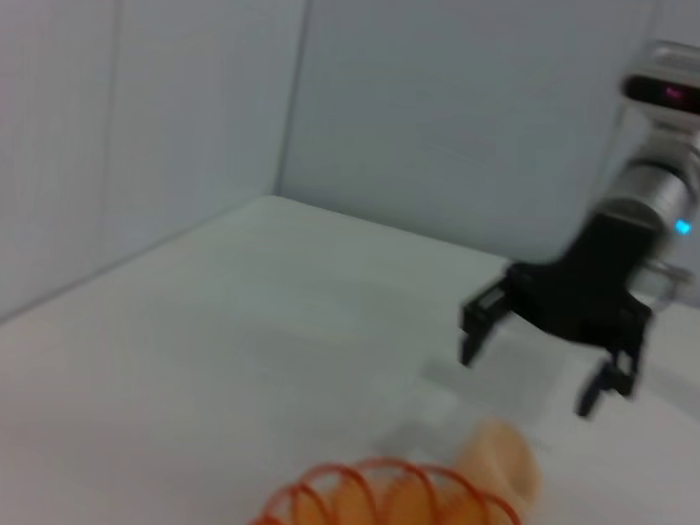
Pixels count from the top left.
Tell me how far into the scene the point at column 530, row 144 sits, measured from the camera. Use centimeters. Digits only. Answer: 87.4
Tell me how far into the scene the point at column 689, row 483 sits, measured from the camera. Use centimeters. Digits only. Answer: 54.3
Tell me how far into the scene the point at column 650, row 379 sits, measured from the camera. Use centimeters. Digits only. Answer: 69.0
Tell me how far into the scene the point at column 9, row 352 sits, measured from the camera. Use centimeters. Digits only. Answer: 52.6
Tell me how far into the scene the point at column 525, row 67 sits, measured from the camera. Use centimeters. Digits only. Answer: 85.0
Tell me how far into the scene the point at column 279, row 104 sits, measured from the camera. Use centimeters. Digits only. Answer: 90.8
